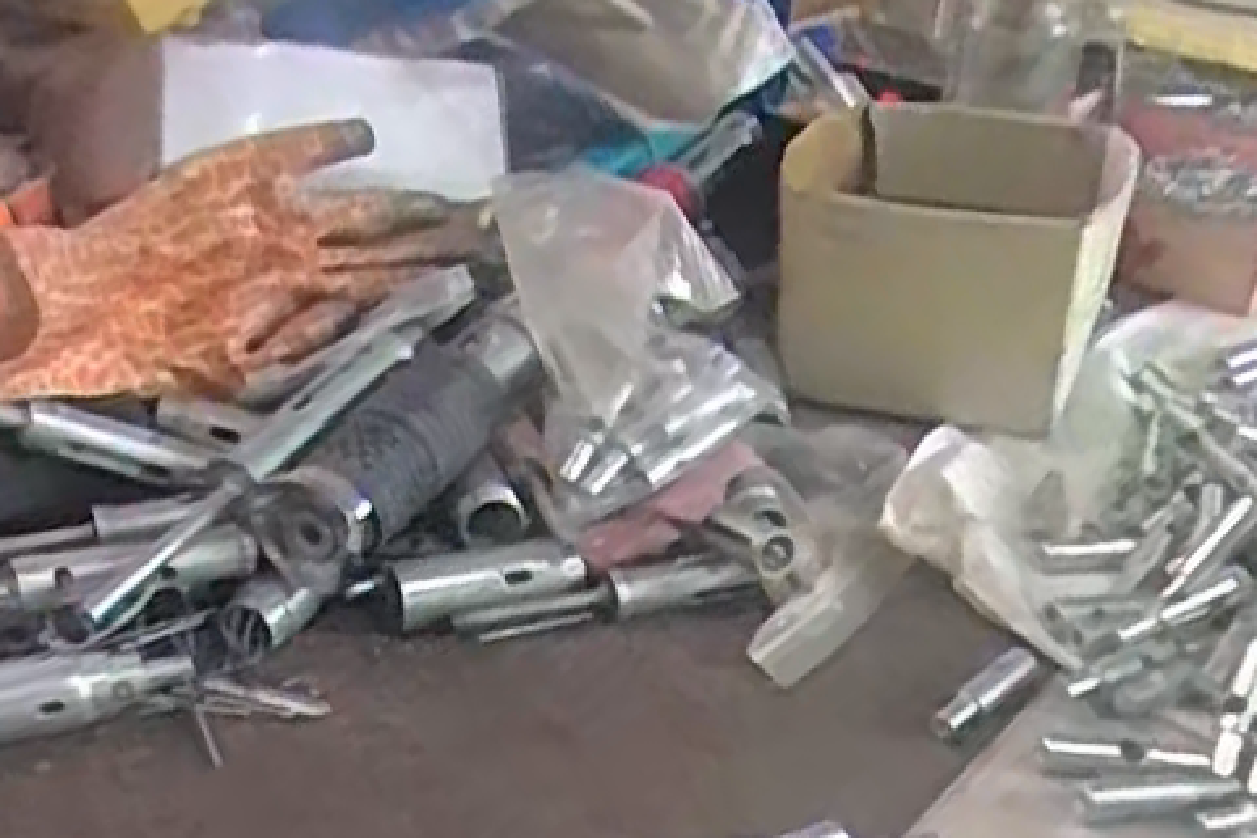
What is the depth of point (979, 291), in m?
0.69
